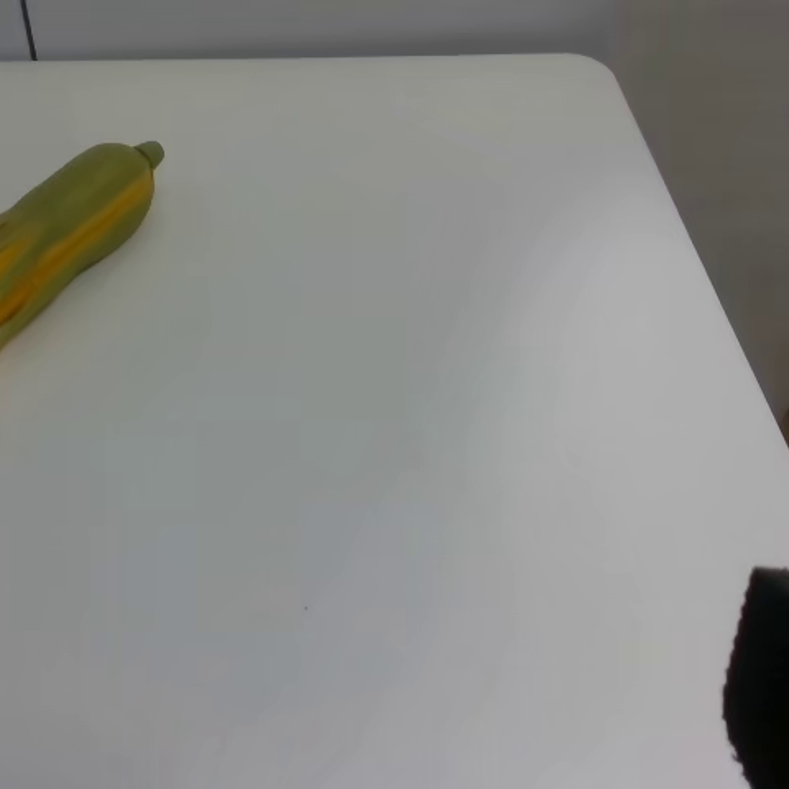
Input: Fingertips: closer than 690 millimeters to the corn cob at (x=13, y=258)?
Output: Yes.
